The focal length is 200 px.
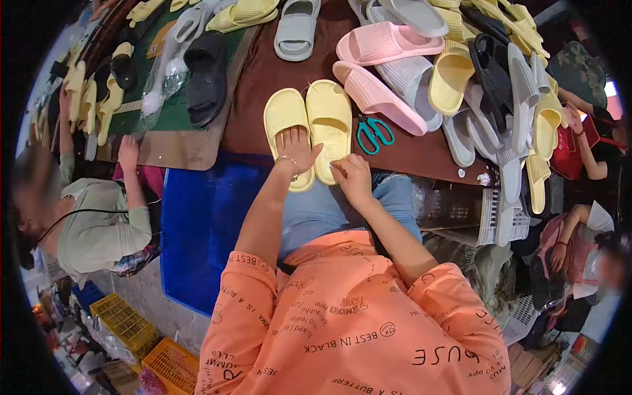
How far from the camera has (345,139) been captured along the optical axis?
1.496 ft

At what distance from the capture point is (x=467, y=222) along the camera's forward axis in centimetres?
97.5

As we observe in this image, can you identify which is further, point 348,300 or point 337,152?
point 337,152

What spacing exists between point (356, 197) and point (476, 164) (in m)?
0.411

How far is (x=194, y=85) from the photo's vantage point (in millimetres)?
393

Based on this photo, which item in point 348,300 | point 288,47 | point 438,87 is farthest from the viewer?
point 288,47

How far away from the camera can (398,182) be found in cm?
55.7

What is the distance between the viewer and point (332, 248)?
0.403 meters

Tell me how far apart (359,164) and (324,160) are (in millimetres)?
85

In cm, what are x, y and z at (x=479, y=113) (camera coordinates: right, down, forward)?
(39.8, -22.3, 37.5)

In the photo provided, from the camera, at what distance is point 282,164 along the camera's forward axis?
36.8 cm

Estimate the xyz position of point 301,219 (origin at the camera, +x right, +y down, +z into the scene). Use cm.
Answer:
(-5.3, 4.2, 45.4)

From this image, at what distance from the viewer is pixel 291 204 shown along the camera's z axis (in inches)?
18.34

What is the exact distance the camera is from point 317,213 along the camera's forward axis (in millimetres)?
469

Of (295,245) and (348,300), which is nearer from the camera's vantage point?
(348,300)

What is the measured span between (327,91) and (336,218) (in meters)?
0.307

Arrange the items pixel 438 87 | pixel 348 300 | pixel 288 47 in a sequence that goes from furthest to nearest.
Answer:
pixel 288 47
pixel 438 87
pixel 348 300

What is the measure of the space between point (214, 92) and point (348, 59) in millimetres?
338

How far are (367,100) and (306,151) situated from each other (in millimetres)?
171

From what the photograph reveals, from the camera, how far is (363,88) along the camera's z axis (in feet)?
1.211

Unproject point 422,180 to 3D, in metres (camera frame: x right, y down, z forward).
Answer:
(0.490, -0.099, 0.930)

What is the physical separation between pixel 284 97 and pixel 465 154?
50.3 cm

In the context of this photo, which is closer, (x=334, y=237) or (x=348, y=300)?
(x=348, y=300)
